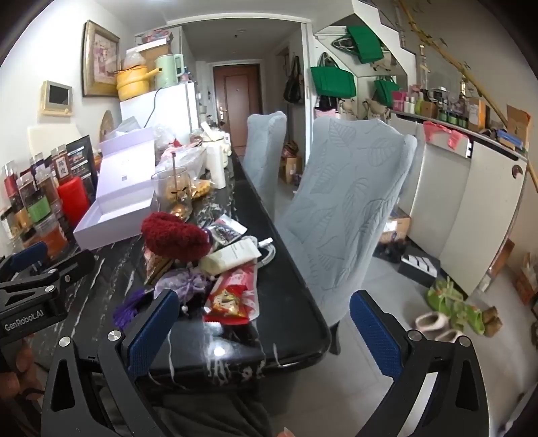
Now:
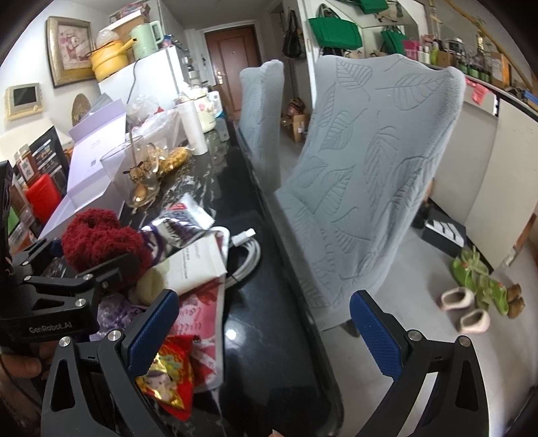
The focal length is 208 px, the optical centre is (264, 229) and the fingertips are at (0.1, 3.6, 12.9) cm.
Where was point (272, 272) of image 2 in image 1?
[283, 265]
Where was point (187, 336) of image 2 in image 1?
[241, 286]
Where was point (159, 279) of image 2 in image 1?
[214, 261]
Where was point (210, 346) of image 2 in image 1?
[251, 295]
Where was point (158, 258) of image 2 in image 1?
[209, 250]
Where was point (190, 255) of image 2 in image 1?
[236, 247]
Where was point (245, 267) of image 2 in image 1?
[267, 258]
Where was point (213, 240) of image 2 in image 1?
[250, 240]
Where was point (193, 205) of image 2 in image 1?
[230, 221]
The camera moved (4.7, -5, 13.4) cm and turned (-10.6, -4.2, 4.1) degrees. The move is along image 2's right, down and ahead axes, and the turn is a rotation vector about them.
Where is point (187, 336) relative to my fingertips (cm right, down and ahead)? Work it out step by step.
Same point in image 1: (241, 286)
Lens distortion: too large to triangulate
Depth by eye: about 12.3 cm
Right of the camera: about -5.3 cm
Down from the camera: about 7.4 cm
Offset = (right, down, depth) - fingertips = (-5.3, 7.4, 12.3) - (0.1, 3.6, 12.9) = (-5.4, 3.8, -0.6) cm
Between the fingers? no
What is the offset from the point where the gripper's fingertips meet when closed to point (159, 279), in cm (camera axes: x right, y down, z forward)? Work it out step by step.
Same point in image 1: (214, 261)
Lens distortion: too large to triangulate
Depth by eye: about 16.3 cm
Right of the camera: about -9.3 cm
Down from the camera: about 4.4 cm
Offset = (right, down, depth) - fingertips = (-9.3, 4.4, 16.3) - (0.1, 3.6, 12.9) = (-9.4, 0.8, 3.4) cm
Between the fingers? no
